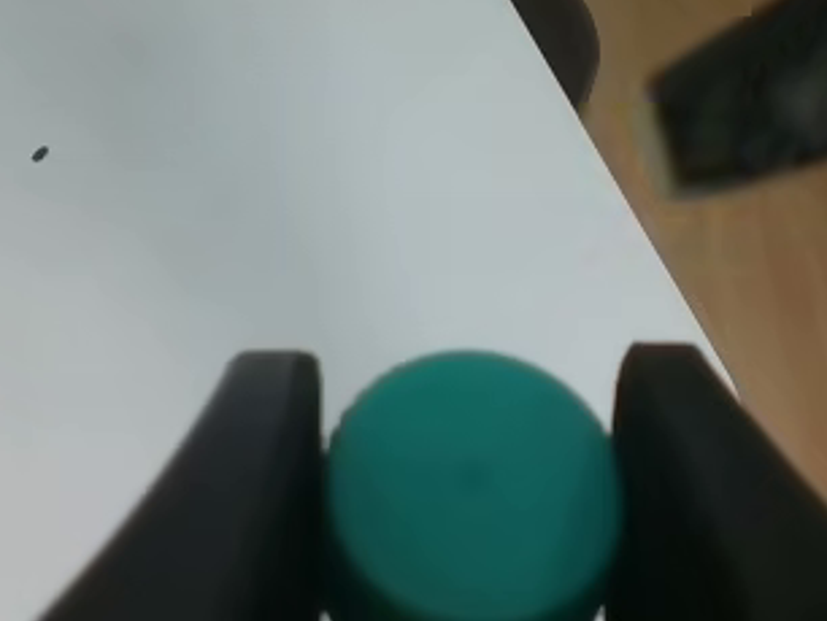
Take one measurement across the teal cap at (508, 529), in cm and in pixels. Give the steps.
Actual size ≈ 1.9 cm
Endpoints: (328, 529), (617, 529)
Size in pixels = 617 - 328 = 289 px
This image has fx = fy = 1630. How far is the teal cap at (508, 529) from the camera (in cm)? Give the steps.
Depth = focal length × actual size / size in pixels = 1630 × 1.9 / 289 = 10.7 cm
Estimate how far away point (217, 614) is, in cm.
8.5
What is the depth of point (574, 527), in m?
0.11
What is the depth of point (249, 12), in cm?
60.4
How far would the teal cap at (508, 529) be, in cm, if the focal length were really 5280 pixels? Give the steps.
Depth = focal length × actual size / size in pixels = 5280 × 1.9 / 289 = 34.7 cm
